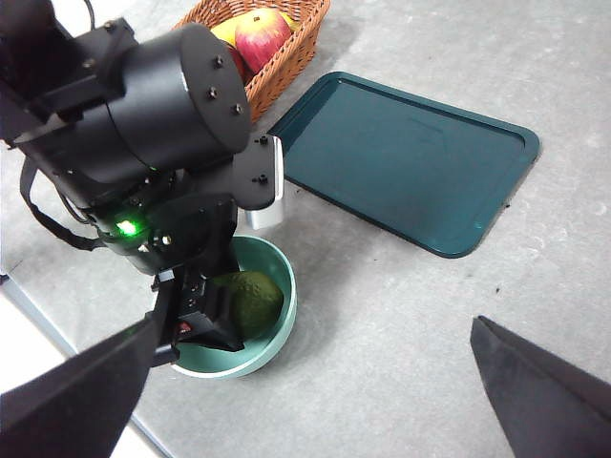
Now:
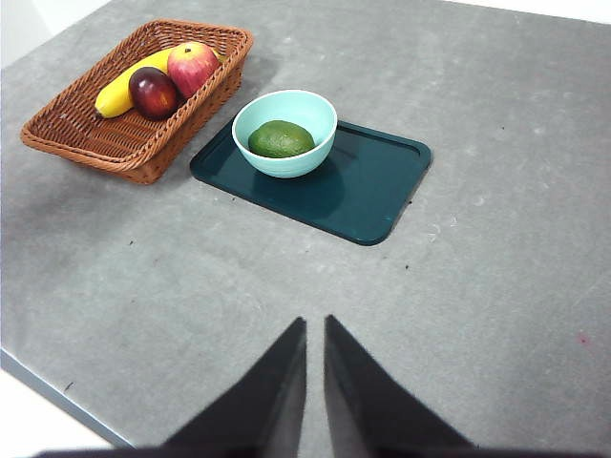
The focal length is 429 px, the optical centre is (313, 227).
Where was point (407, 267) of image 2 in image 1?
[497, 290]
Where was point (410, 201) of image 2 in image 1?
[507, 205]
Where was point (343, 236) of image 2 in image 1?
[419, 244]
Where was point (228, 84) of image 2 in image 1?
[300, 55]
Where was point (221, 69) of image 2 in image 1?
[292, 39]
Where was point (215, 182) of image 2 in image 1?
hidden
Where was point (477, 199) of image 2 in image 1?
[598, 207]
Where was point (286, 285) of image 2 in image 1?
[349, 299]
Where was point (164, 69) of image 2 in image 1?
[232, 41]
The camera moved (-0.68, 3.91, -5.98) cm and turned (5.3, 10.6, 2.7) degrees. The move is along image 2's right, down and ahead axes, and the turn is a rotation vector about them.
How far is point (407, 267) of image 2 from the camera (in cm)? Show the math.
In image 1: (497, 290)
Lens distortion: small
Corrected for the turn = (497, 290) rotated by (-5.3, -10.6, -2.7) degrees = (415, 320)
Shift in y = 320 - 267 = 53 px
Pixels from centre = 320 - 227 = 93 px
Depth = (focal length × move down - pixels from centre × move ahead) / shift = (429 × 3.91 - 93 × (-5.98)) / 53 = (1677.39 - (-556.14)) / 53 = 2233.53 / 53 = 42.1 cm
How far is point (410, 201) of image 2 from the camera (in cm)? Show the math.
In image 1: (507, 205)
Lens distortion: small
Corrected for the turn = (507, 205) rotated by (-5.3, -10.6, -2.7) degrees = (417, 238)
Shift in y = 238 - 201 = 37 px
Pixels from centre = 238 - 227 = 11 px
Depth = (focal length × move down - pixels from centre × move ahead) / shift = (429 × 3.91 - 11 × (-5.98)) / 37 = (1677.39 - (-65.78)) / 37 = 1743.17 / 37 = 47.1 cm
